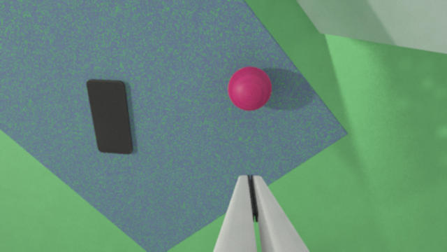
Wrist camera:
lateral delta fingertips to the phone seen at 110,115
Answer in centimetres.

Left: 22.8cm.

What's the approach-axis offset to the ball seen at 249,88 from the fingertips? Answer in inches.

Roughly 9.1in.

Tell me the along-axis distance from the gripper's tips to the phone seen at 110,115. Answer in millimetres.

Roughly 308mm.

